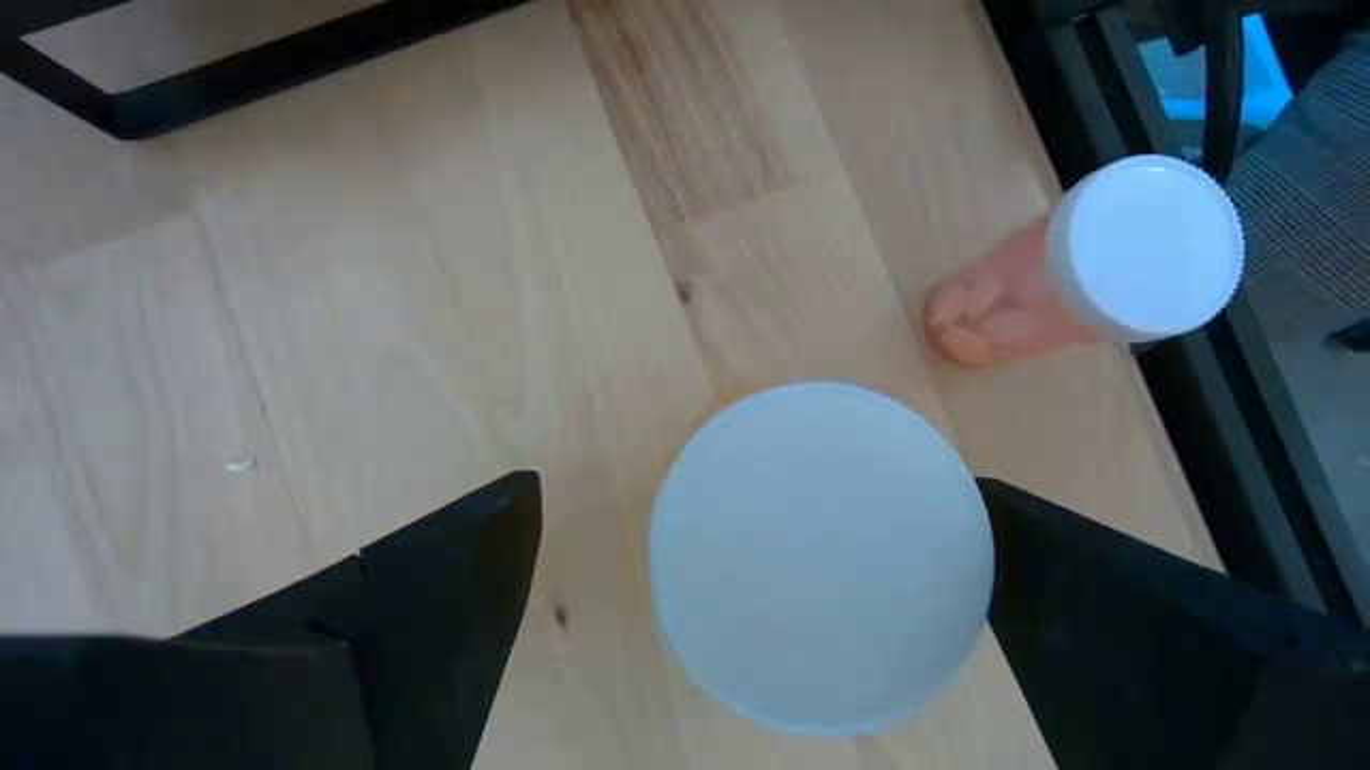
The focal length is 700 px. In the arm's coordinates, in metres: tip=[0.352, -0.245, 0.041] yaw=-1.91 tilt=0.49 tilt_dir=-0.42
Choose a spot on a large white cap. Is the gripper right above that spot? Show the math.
Large white cap: pixel (825, 546)
Where the gripper would land: (755, 512)
Offset right in the image ~ 0.006 m
Offset up in the image ~ -0.004 m
Image right, in the arm's axes = (cos(yaw), sin(yaw)) = (cos(-1.91), sin(-1.91)) = (-0.333, -0.943)
Image up, in the arm's axes = (-sin(yaw), cos(yaw)) = (0.943, -0.333)
Move = offset right * image right + offset up * image up = 0.006 * (-0.333, -0.943) + (-0.004) * (0.943, -0.333) = (-0.006, -0.004) m
New position = tip + move = (0.352, -0.245) + (-0.006, -0.004) = (0.346, -0.249) m
Length of the move = sqrt((-0.006)**2 + (-0.004)**2) = 0.007 m
Lined up (within 0.02 m)? 0.007 < 0.02, so yes
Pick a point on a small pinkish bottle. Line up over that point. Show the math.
Small pinkish bottle: pixel (1120, 270)
Where the gripper would land: (755, 512)
Offset right in the image ~ 0.049 m
Offset up in the image ~ 0.033 m
Image right, in the arm's axes = (cos(yaw), sin(yaw)) = (cos(-1.91), sin(-1.91)) = (-0.333, -0.943)
Image up, in the arm's axes = (-sin(yaw), cos(yaw)) = (0.943, -0.333)
Move = offset right * image right + offset up * image up = 0.049 * (-0.333, -0.943) + 0.033 * (0.943, -0.333) = (0.015, -0.057) m
New position = tip + move = (0.352, -0.245) + (0.015, -0.057) = (0.367, -0.302) m
Length of the move = sqrt(0.015**2 + (-0.057)**2) = 0.059 m
Lined up to begin with (within 0.02 m)? 0.059 >= 0.02, so no
